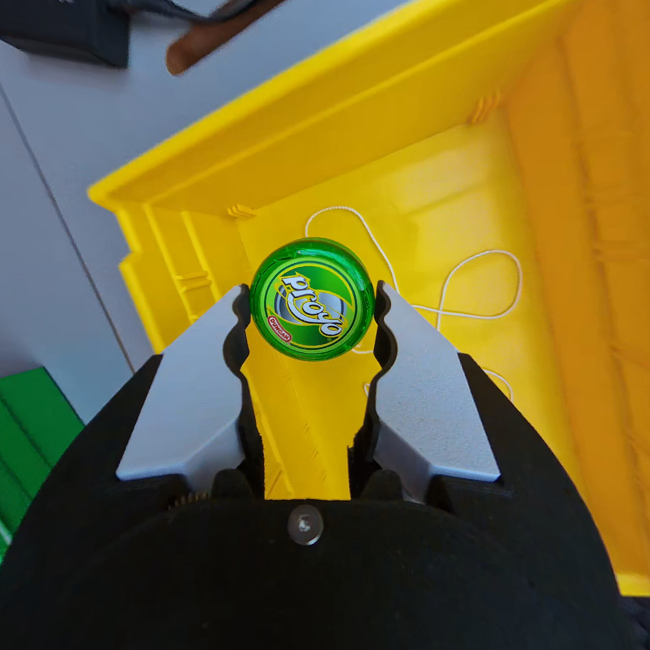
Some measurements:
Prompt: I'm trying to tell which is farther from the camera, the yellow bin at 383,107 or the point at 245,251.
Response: the point at 245,251

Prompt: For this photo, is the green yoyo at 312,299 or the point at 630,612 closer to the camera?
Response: the green yoyo at 312,299

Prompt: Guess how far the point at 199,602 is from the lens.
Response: about 4.3 centimeters

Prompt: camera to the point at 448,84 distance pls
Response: about 13.2 centimeters

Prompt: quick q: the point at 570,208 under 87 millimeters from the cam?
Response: no

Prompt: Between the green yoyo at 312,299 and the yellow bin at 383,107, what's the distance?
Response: about 9.4 centimeters

